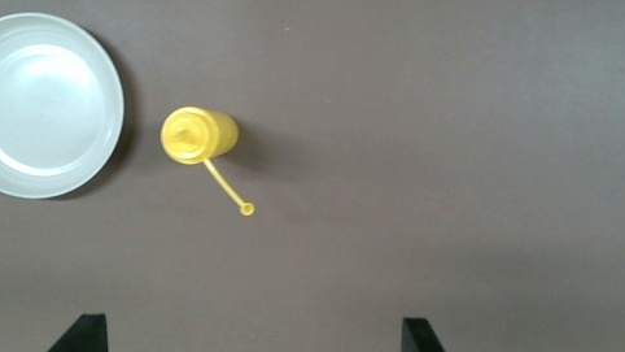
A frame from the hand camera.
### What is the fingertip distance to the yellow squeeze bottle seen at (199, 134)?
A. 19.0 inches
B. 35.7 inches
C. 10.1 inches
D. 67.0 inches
C

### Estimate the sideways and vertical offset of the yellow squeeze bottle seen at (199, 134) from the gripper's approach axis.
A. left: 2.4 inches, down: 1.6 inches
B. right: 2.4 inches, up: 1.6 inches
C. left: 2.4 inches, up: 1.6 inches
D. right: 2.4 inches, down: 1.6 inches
C

